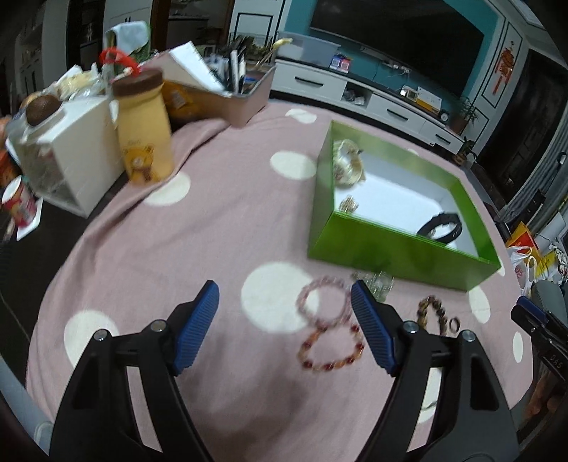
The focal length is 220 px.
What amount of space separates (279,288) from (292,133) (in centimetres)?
30.4

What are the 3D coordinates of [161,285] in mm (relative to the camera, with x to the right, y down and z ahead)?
(-111, 55, 171)

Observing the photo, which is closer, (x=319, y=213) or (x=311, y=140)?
(x=319, y=213)

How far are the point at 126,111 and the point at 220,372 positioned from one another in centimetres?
26.4

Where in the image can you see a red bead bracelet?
(332, 350)

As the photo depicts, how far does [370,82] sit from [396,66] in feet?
1.229

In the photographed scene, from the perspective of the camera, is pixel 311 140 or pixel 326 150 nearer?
pixel 326 150

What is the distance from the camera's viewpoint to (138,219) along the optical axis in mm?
205

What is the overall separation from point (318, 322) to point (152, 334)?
15.2cm

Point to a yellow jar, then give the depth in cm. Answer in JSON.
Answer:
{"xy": [144, 124], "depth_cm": 18.4}

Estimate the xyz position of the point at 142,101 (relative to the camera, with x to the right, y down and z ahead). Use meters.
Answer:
(-0.147, -0.129, 0.164)

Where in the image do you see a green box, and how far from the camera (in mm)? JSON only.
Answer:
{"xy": [398, 249], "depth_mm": 188}

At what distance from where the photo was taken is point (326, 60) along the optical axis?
4.431 ft

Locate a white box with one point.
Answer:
(71,164)

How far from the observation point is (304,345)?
0.165 m

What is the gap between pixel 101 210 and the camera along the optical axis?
0.201 metres

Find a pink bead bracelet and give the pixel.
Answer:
(325,302)

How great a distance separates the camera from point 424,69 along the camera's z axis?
4.423ft

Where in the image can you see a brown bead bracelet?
[433, 311]

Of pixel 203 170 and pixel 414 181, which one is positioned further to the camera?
pixel 414 181

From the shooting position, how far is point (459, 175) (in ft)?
1.698

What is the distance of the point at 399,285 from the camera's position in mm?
225

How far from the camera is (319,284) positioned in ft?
0.682
